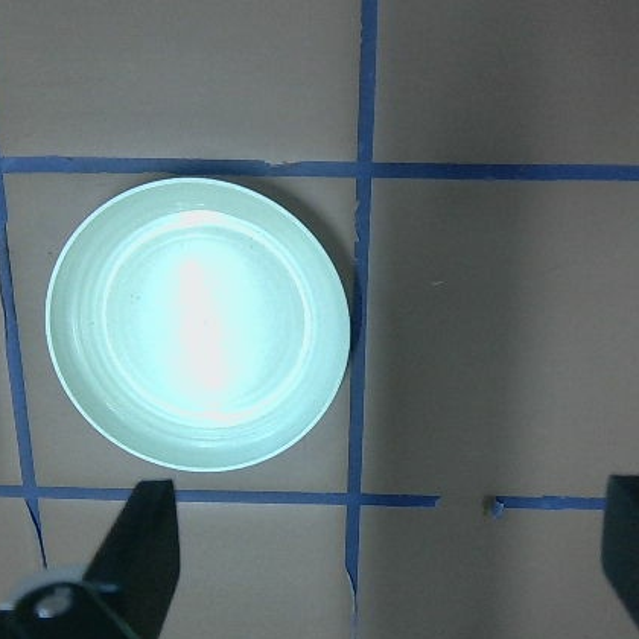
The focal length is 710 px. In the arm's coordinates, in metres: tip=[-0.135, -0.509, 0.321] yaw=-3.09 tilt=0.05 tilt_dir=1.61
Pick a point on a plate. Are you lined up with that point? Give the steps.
Plate: pixel (200, 321)
Where the gripper would land: (366, 260)
Offset right in the picture ~ -0.111 m
Offset up in the picture ~ -0.038 m
Picture right, in the arm's axes = (cos(yaw), sin(yaw)) = (cos(-3.09), sin(-3.09)) = (-0.999, -0.052)
Picture up, in the arm's axes = (-sin(yaw), cos(yaw)) = (0.052, -0.999)
Move = offset right * picture right + offset up * picture up = -0.111 * (-0.999, -0.052) + (-0.038) * (0.052, -0.999) = (0.109, 0.044) m
New position = tip + move = (-0.135, -0.509) + (0.109, 0.044) = (-0.026, -0.465) m
Length of the move = sqrt(0.109**2 + 0.044**2) = 0.118 m
Lined up (within 0.02 m)? 0.118 >= 0.02, so no
